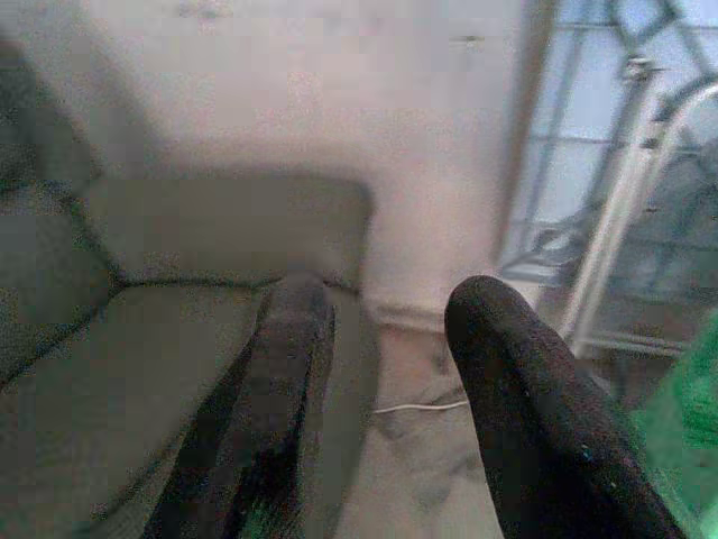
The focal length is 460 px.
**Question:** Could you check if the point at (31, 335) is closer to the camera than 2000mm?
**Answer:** yes

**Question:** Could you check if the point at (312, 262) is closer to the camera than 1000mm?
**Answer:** yes

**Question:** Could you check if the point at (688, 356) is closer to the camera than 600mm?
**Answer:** no

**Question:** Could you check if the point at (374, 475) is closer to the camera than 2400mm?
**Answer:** yes

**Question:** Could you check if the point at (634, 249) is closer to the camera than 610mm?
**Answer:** no

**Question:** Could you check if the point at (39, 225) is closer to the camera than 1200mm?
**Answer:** yes

